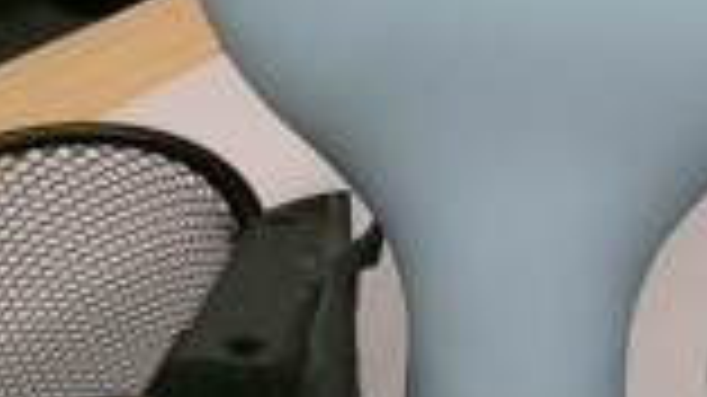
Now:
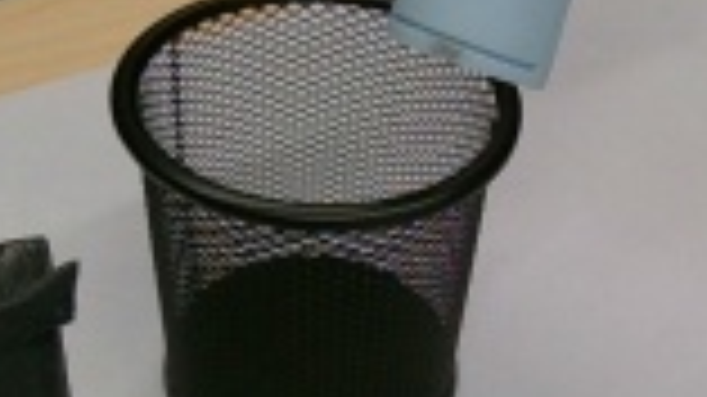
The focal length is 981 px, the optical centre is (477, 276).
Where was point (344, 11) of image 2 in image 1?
[69, 153]
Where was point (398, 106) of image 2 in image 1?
[168, 248]
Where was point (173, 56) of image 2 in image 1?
out of view
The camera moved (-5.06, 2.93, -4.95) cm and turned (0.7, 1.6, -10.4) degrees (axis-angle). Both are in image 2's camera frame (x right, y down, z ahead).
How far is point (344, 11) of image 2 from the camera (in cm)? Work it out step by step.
Same point in image 1: (69, 153)
Lens distortion: small
Corrected for the turn = (69, 153) rotated by (-0.7, -1.6, 10.4) degrees = (66, 89)
Shift in x = 66 - 344 = -278 px
Pixels from centre = 66 - 477 = -411 px
Depth = (focal length × move right - pixels from centre × move ahead) / shift = (981 × (-5.06) - (-411) × (-4.95)) / (-278) = (-4963.86 - 2034.45) / (-278) = -6998.31 / (-278) = 25.2 cm
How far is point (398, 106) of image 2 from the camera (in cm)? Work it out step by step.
Same point in image 1: (168, 248)
Lens distortion: small
Corrected for the turn = (168, 248) rotated by (-0.7, -1.6, 10.4) degrees = (147, 201)
Shift in x = 147 - 398 = -251 px
Pixels from centre = 147 - 477 = -330 px
Depth = (focal length × move right - pixels from centre × move ahead) / shift = (981 × (-5.06) - (-330) × (-4.95)) / (-251) = (-4963.86 - 1633.5) / (-251) = -6597.36 / (-251) = 26.3 cm
